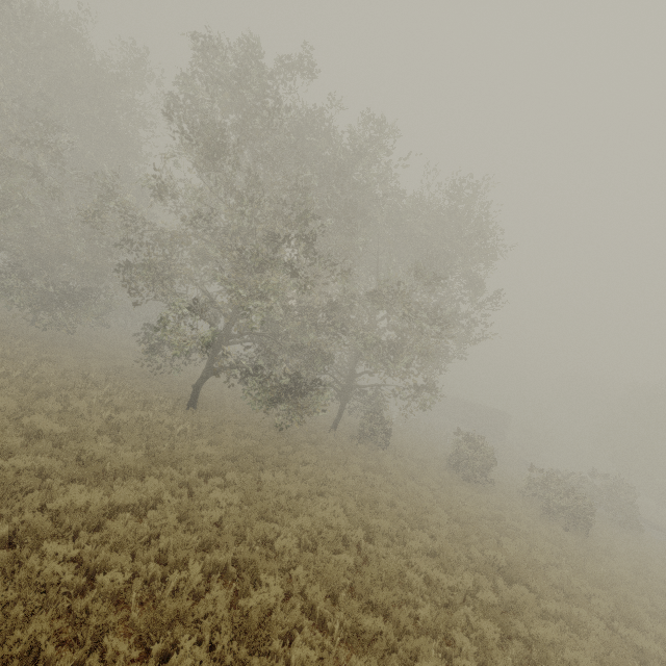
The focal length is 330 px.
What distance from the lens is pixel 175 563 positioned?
640 centimetres

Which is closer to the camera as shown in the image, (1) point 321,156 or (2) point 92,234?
(1) point 321,156

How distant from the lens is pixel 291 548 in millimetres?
7770

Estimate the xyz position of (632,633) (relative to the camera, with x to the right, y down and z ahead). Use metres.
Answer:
(8.02, 8.04, 8.92)

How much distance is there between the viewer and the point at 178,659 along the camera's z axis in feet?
15.0

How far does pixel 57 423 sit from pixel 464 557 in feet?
44.2

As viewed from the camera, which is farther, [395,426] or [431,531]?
[395,426]

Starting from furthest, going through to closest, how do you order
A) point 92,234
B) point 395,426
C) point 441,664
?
point 395,426, point 92,234, point 441,664

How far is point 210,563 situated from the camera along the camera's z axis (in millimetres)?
6773

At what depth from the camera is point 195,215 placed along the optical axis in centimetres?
1258

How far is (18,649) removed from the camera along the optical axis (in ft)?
12.9

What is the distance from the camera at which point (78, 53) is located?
17.7 m

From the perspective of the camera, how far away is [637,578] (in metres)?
13.7

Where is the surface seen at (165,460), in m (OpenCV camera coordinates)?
(-5.13, 3.91, 10.22)

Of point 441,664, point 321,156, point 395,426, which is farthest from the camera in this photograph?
point 395,426

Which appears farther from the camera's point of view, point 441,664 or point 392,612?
point 392,612

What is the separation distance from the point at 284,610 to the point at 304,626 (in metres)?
0.45

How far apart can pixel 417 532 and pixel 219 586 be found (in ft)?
25.1

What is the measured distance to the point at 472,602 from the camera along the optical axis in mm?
8492
